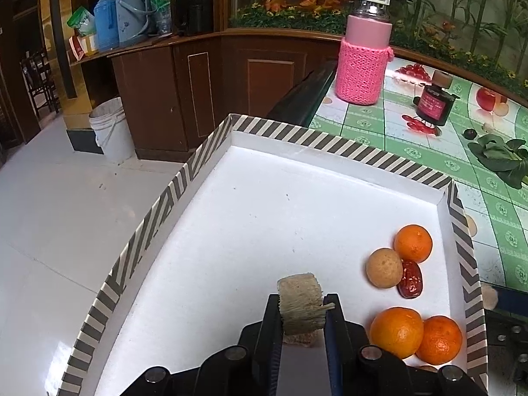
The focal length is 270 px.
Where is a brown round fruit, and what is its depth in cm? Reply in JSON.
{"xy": [383, 266], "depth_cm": 16.8}
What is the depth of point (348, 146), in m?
0.231
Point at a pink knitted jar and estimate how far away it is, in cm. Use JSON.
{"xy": [362, 67], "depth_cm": 33.7}
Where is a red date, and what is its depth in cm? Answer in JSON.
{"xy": [410, 288], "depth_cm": 17.3}
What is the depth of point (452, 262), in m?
0.194
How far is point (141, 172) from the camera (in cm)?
135.2
